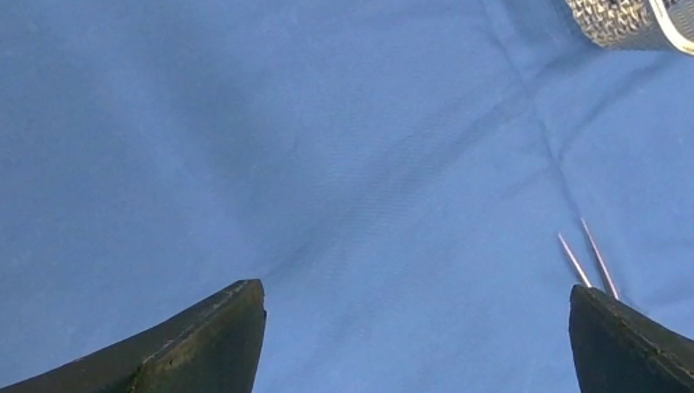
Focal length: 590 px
Q1. What's the range from the camera to point (94, 189) in mm? Tell me briefly.
A1. Depth: 261 mm.

Q2. From point (347, 78), how far is point (95, 367) in mm? Answer in a sentence.
A2. They're about 211 mm apart.

Q3. Depth check: which is nearer the camera, point (276, 192) or point (95, 367)? Answer in a sentence.
A3. Pretty sure it's point (95, 367).

Q4. Estimate how far from the lens point (347, 78) is. Report lengths in mm. Answer in a sentence.
A4. It's roughly 284 mm from the lens.

Q5. Depth of point (404, 185) from the viewer in mm? Tell me briefly.
A5. Estimated at 298 mm.

Q6. Estimate the camera's range to point (233, 89). Report lengths in mm. Tell me briefly.
A6. Somewhere near 271 mm.

Q7. Quick one: depth of point (219, 95) in mm? Answer in a sentence.
A7. Point (219, 95) sits about 270 mm away.

Q8. Roughly how far is point (94, 189) from point (276, 192) in the actual scene in mm? Tell me briefly.
A8. Looks like 75 mm.

